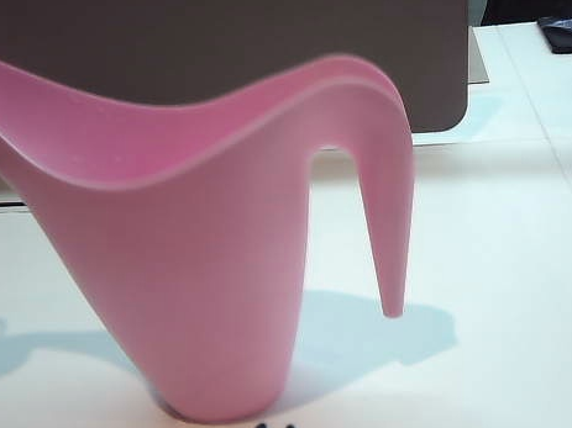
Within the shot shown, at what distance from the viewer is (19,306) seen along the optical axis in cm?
53.4

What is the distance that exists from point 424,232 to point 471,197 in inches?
3.40

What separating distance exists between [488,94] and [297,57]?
358 millimetres

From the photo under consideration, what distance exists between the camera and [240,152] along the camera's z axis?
10.41 inches

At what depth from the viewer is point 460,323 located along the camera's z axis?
414mm

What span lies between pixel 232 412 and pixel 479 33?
1.153m

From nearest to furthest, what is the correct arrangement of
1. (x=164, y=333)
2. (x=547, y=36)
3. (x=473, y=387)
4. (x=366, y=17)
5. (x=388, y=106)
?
(x=388, y=106)
(x=164, y=333)
(x=473, y=387)
(x=366, y=17)
(x=547, y=36)

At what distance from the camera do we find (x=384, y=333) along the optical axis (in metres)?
0.418

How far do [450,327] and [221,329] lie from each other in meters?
0.186

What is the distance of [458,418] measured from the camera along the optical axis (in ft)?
1.104

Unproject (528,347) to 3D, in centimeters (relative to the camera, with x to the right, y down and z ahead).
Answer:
(17.0, 9.4, 38.1)

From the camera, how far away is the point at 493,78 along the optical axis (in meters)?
0.954

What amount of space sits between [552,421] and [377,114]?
0.213 metres

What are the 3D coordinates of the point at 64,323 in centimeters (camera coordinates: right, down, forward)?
(-18.9, 9.5, 49.8)

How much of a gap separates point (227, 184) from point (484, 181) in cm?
42.8

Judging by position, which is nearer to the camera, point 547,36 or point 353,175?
point 353,175

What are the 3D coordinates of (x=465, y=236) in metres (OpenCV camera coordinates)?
(0.171, 0.021, 0.523)

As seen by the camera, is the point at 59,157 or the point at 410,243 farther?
the point at 410,243

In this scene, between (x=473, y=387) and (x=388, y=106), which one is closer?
(x=388, y=106)

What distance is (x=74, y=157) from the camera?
343 mm

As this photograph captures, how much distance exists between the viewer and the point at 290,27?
0.683 m

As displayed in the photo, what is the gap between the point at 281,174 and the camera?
0.930 feet

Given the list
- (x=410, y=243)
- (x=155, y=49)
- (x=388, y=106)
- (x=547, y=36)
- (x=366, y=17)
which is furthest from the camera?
(x=547, y=36)
